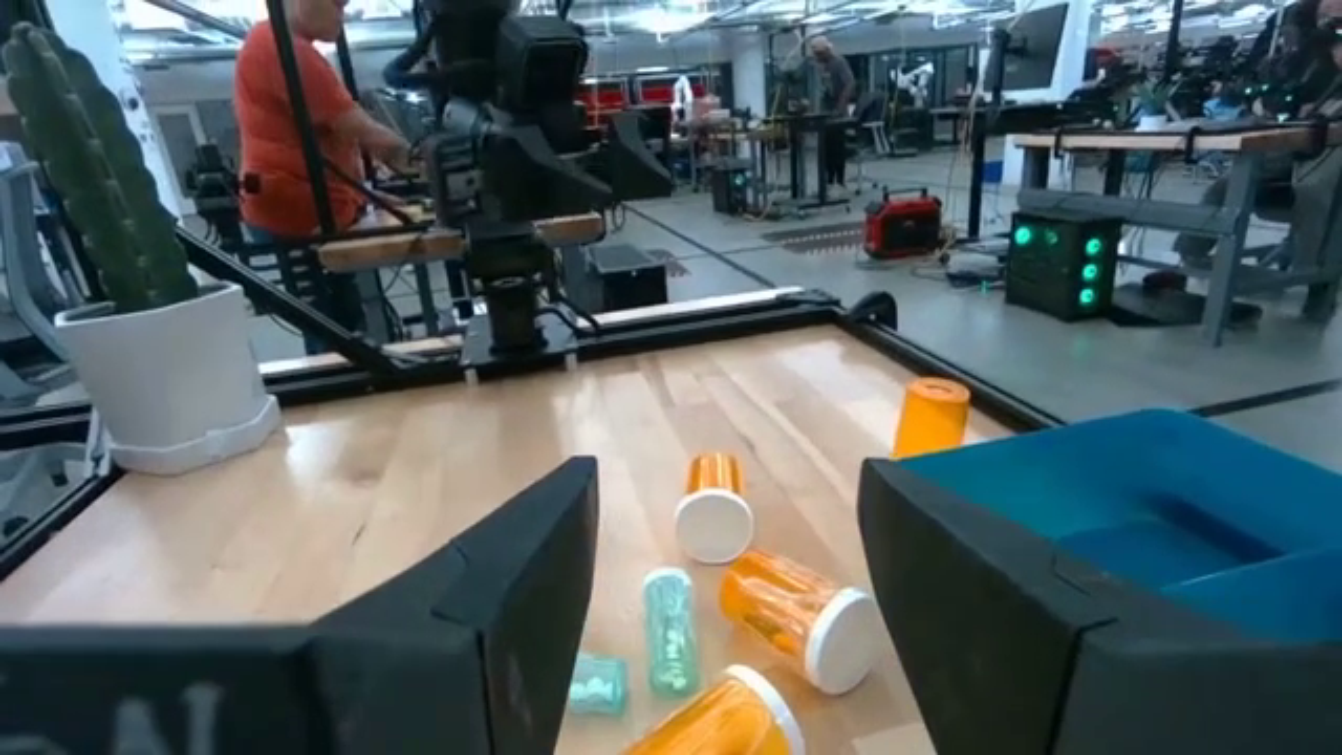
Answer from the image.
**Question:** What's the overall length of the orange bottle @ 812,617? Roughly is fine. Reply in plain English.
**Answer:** I'd say 0.08 meters.

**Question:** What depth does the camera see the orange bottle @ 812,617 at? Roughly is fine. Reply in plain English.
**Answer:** Looks like 0.30 meters.

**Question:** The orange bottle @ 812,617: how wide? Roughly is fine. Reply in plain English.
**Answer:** Looks like 0.04 meters.

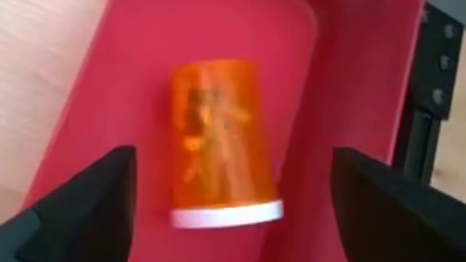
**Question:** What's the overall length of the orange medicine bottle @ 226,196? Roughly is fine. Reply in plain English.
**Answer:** I'd say 0.07 meters.

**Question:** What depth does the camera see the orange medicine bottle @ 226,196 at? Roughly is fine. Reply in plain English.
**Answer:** Looks like 0.20 meters.

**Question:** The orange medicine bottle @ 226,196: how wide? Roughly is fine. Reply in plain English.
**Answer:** Looks like 0.04 meters.

